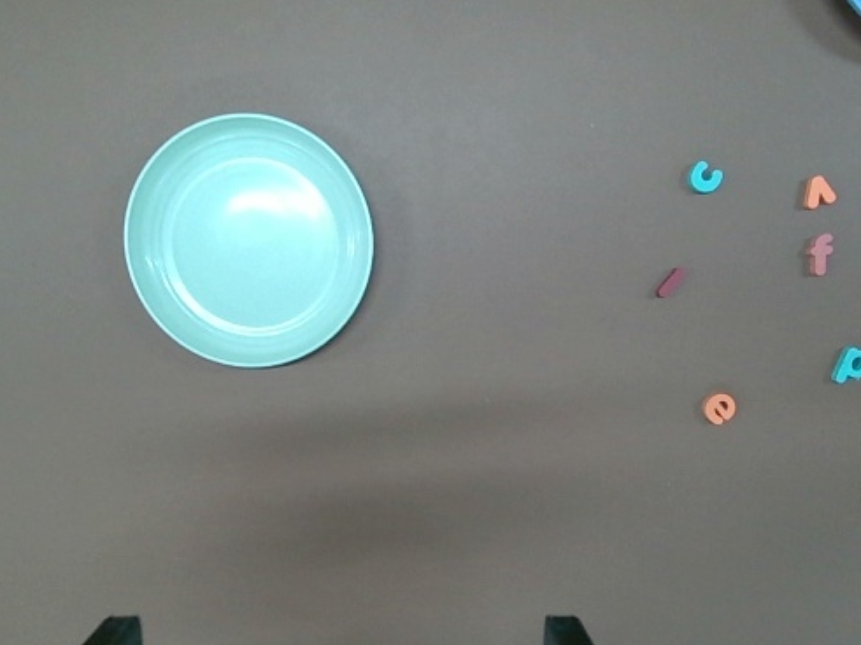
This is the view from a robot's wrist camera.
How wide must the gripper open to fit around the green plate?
199 millimetres, roughly.

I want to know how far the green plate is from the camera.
It's about 555 millimetres away.

